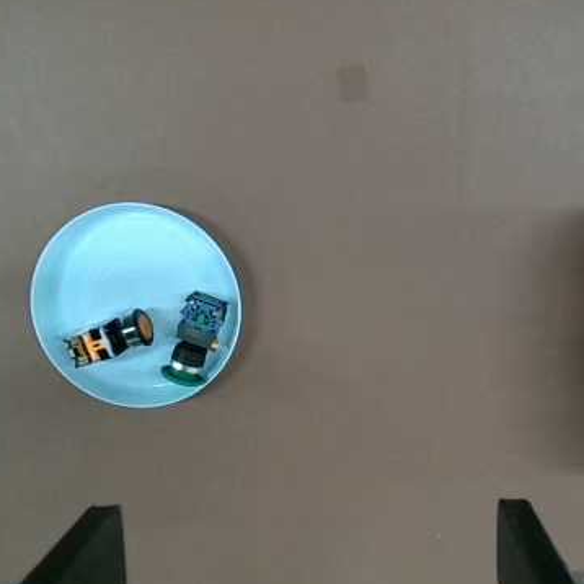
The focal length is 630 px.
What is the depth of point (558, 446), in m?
0.60
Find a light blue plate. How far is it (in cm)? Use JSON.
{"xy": [123, 258], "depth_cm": 56.4}
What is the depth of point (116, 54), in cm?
53.2
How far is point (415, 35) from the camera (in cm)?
53.0
